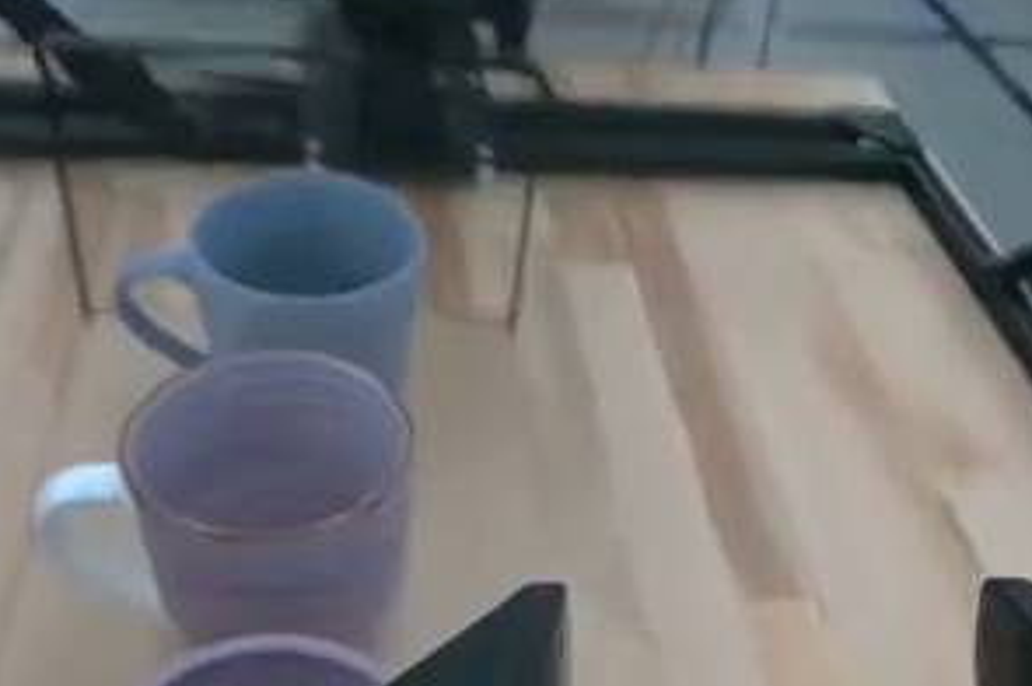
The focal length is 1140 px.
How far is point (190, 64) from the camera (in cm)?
78.5
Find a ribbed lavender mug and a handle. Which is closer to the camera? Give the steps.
Ribbed lavender mug: at (260, 474), depth: about 37.5 cm
Handle: at (166, 264), depth: about 43.0 cm
Comparison: 37.5 < 43.0
Closer to the camera: ribbed lavender mug
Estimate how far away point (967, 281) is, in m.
0.766
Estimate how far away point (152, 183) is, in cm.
69.7
